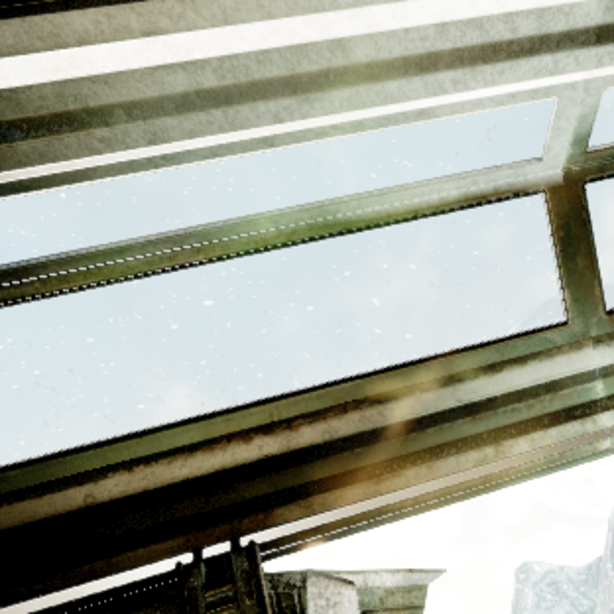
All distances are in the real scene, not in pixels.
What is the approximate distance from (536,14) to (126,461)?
7.29 feet

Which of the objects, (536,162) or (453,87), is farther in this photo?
(536,162)

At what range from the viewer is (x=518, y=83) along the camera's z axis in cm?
231

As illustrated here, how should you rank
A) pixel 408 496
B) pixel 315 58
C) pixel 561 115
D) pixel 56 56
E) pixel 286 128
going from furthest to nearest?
pixel 408 496, pixel 561 115, pixel 286 128, pixel 315 58, pixel 56 56

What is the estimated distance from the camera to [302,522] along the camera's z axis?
2605 mm

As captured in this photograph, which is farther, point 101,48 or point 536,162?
point 536,162

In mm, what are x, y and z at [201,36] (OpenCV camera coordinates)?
(-294, -796, 1986)

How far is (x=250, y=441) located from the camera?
8.47ft

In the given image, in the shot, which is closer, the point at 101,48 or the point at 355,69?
the point at 101,48

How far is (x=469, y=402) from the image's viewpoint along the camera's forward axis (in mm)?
2653

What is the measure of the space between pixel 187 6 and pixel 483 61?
1.00 m

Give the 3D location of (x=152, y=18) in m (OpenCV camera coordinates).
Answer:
(-0.42, -0.81, 1.93)

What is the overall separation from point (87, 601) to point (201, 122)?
1.87 meters

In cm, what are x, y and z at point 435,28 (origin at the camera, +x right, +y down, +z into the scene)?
(44, -91, 210)

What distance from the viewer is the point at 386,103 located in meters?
2.26

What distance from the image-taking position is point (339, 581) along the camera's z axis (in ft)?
9.53

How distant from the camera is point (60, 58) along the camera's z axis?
6.43ft

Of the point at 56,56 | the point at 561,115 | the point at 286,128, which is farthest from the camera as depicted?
the point at 561,115

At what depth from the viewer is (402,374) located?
2626 millimetres

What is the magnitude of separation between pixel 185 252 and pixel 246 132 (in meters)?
0.56

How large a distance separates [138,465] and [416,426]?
3.71ft

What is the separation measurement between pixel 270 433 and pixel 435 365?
2.46ft

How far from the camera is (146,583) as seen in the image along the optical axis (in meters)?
2.56
